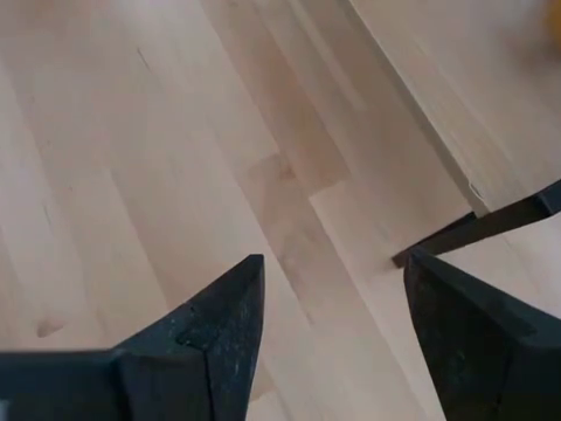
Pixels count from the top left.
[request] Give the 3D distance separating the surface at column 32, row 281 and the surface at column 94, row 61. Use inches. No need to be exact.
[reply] Approximately 8 in.
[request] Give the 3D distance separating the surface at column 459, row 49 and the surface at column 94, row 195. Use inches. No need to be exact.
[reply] Approximately 11 in.
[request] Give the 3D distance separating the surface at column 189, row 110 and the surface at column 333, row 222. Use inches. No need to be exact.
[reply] Approximately 6 in.
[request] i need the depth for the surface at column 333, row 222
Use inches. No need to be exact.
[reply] Around 13 in.
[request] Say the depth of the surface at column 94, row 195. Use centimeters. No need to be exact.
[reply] Somewhere near 32 cm.
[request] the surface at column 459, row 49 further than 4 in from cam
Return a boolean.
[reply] True
